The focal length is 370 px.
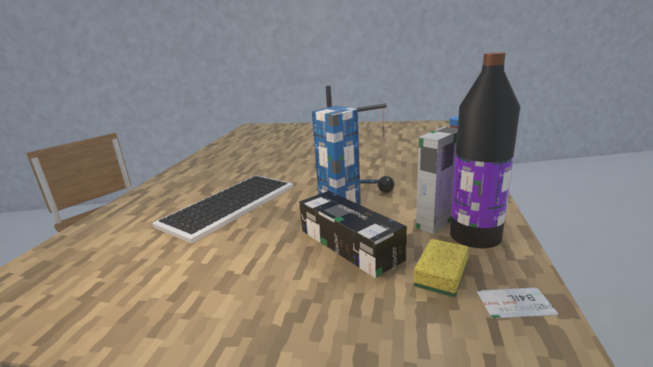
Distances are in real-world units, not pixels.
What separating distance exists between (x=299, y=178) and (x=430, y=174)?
424 millimetres

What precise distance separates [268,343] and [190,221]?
0.373 metres

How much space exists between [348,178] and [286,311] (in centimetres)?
33.1

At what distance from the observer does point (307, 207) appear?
2.197 feet

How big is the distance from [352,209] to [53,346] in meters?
0.465

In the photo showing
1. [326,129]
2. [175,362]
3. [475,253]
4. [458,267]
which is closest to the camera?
[175,362]

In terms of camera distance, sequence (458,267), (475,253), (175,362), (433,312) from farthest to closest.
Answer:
(475,253) > (458,267) > (433,312) > (175,362)

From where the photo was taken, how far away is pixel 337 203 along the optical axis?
0.670 metres

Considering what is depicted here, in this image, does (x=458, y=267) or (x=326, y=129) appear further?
(x=326, y=129)

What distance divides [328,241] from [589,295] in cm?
183.3

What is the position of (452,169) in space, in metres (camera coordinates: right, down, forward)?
(0.230, -0.026, 0.667)

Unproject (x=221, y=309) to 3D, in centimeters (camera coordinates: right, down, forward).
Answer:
(-15.0, 18.0, 52.4)

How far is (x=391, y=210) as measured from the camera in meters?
0.775

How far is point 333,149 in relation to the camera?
718 mm

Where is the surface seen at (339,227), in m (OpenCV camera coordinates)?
(0.021, 0.073, 0.606)

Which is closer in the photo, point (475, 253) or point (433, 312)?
point (433, 312)

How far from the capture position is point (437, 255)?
1.829 feet

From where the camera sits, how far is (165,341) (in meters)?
0.474

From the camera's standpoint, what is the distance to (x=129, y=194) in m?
0.953

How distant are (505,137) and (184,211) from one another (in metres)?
0.639

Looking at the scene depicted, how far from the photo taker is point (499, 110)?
0.534m

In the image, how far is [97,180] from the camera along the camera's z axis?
204.7cm

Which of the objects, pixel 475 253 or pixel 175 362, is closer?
pixel 175 362
